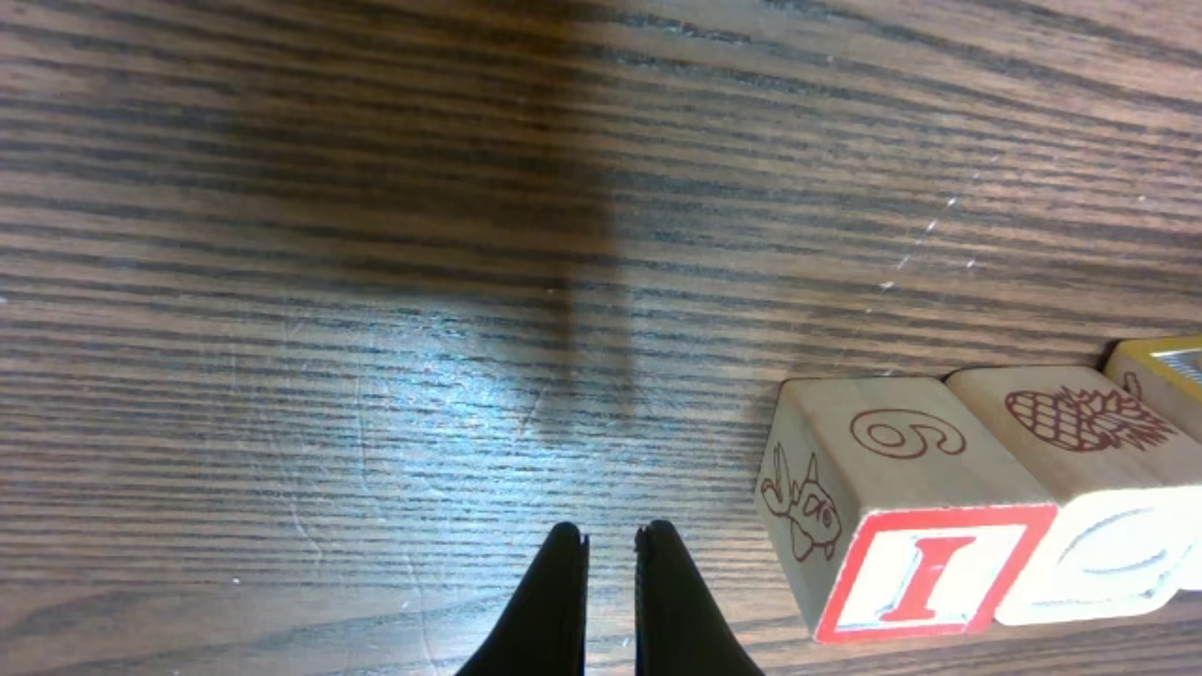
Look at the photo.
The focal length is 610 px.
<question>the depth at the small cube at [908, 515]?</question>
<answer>8.2 cm.</answer>
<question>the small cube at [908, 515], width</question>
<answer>4.5 cm.</answer>
